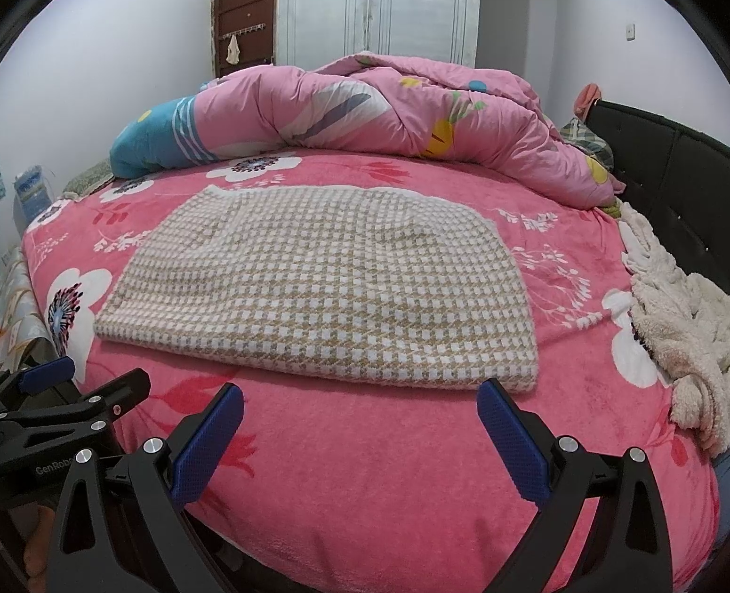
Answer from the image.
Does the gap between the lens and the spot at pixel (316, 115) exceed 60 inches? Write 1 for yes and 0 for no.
0

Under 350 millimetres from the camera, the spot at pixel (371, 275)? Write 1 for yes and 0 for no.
1

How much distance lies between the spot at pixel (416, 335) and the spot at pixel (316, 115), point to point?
Close to 67 centimetres.

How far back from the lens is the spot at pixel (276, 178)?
I'd estimate 56 centimetres.

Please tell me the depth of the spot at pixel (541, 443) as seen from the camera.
The spot at pixel (541, 443) sits about 6 centimetres away.

